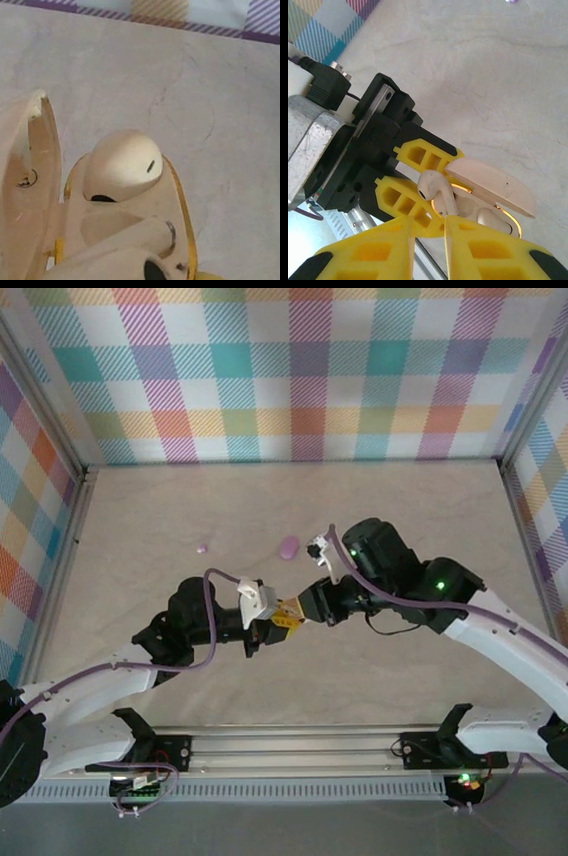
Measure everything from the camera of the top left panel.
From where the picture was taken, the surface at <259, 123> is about 48.7 centimeters away.
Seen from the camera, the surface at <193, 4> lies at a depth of 68.5 centimeters.
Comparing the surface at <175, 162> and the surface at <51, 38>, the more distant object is the surface at <51, 38>.
